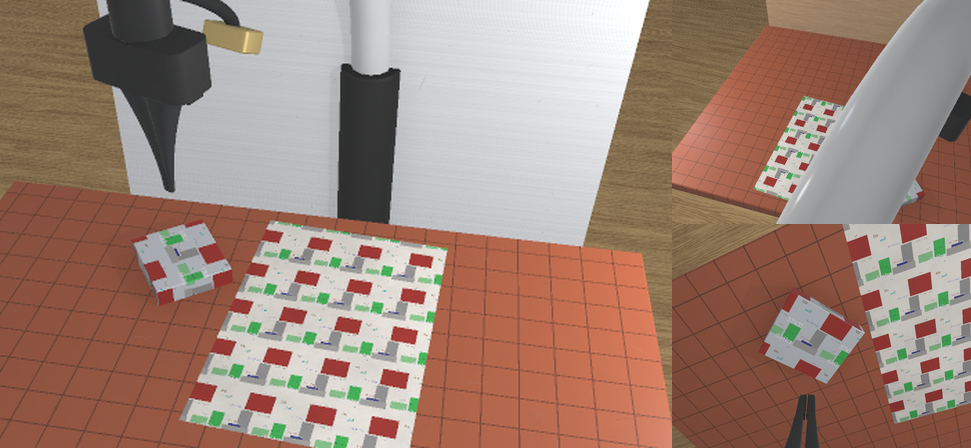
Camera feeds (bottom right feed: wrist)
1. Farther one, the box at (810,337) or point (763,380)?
point (763,380)
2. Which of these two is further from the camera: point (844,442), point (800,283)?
point (844,442)
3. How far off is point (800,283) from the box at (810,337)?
60 mm
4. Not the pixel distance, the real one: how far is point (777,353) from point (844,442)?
210 mm
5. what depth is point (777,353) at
228 mm
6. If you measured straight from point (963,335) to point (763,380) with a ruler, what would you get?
269 mm
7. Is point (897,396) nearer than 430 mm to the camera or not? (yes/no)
yes
